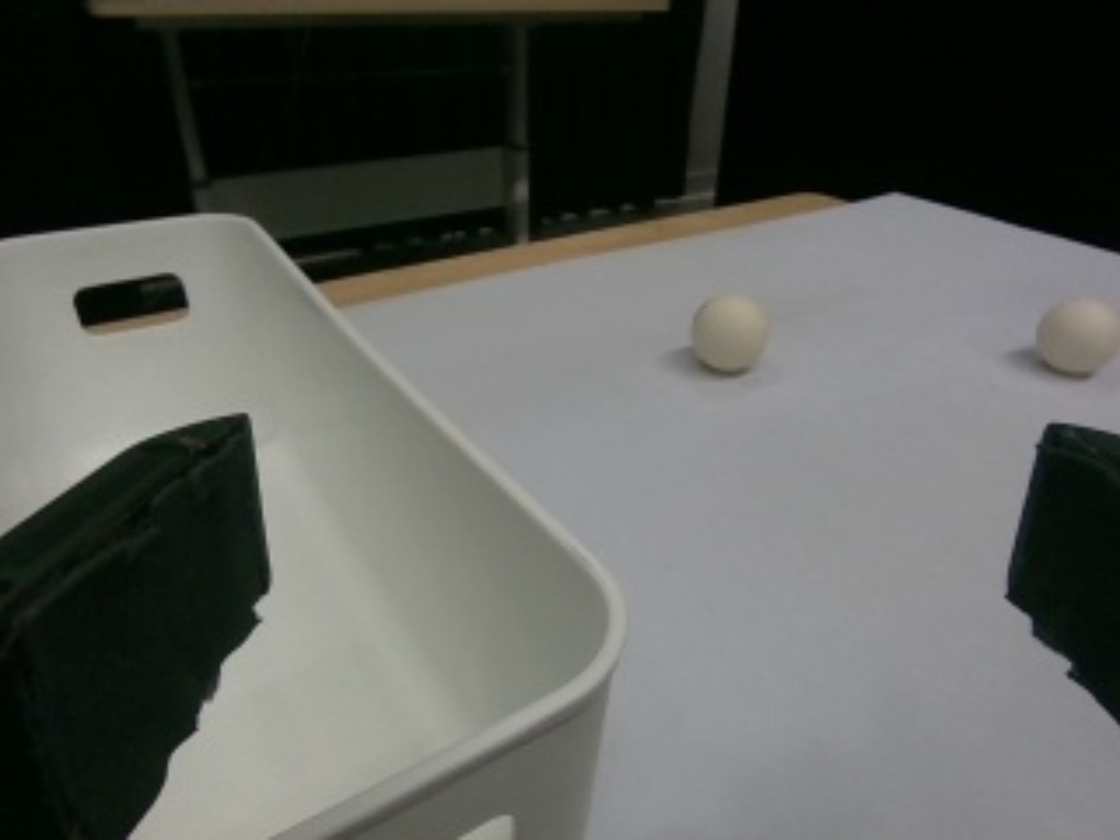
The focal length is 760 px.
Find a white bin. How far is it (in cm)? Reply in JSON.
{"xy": [404, 712], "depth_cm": 21.9}
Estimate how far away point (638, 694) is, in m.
0.23
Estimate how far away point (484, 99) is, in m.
2.12
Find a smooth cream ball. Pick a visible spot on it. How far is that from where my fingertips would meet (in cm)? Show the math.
Where the fingertips would meet: at (632, 471), depth: about 11.4 cm
Smooth cream ball: at (729, 323), depth: about 38.7 cm
Forward = object depth - fingertip depth = 38.7 - 11.4 = 27.3 cm
Right of the fingertips: about 7.3 cm
Down from the fingertips: about -5.7 cm
Straight-line distance = sqrt(forward^2 + right^2 + down^2) = sqrt(27.3^2 + 7.3^2 + (-5.7)^2) = 28.8 cm
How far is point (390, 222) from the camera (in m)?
2.10
